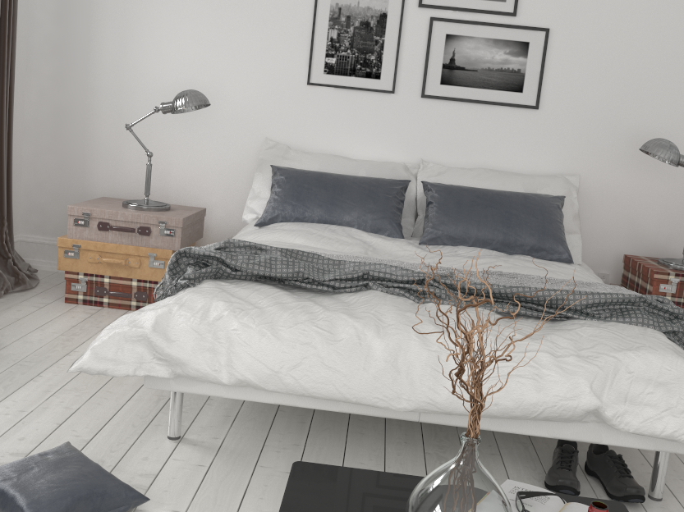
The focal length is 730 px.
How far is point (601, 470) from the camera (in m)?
2.449
